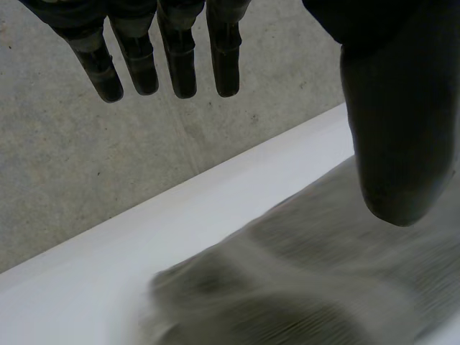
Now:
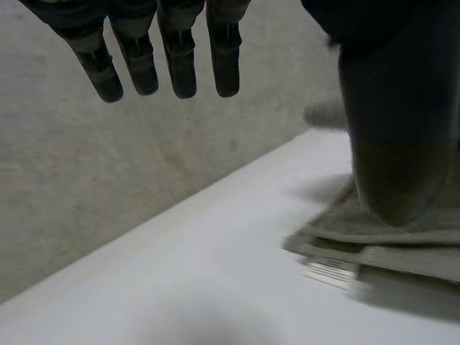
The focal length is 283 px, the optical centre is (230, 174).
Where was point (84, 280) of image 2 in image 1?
[104, 242]
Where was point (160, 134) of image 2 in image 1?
[181, 103]
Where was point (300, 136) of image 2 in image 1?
[322, 115]
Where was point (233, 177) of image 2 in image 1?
[253, 152]
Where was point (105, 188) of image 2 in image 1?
[125, 155]
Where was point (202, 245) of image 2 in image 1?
[225, 211]
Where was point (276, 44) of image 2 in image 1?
[303, 17]
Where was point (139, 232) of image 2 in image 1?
[158, 201]
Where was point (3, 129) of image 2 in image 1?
[26, 89]
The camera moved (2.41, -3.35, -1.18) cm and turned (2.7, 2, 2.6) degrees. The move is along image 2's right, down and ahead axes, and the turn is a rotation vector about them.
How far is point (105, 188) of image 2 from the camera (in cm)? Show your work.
Match in image 1: (125, 155)
Lens distortion: small
Corrected for the turn = (125, 155) rotated by (-2.7, -2, -2.6) degrees = (113, 173)
Parallax in y = 173 - 188 = -15 px
Pixels from centre = 173 - 174 = -1 px
Depth = (focal length · move down - pixels from centre · move ahead) / parallax = (283 · (-3.35) - (-1) · (-1.18)) / (-15) = (-948.05 - 1.18) / (-15) = -949.23 / (-15) = 63.3 cm
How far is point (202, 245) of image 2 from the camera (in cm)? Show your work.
Match in image 1: (225, 211)
Lens distortion: small
Corrected for the turn = (225, 211) rotated by (-2.7, -2, -2.6) degrees = (217, 225)
Parallax in y = 225 - 245 = -20 px
Pixels from centre = 225 - 174 = 51 px
Depth = (focal length · move down - pixels from centre · move ahead) / parallax = (283 · (-3.35) - 51 · (-1.18)) / (-20) = (-948.05 - (-60.18)) / (-20) = -887.87 / (-20) = 44.4 cm
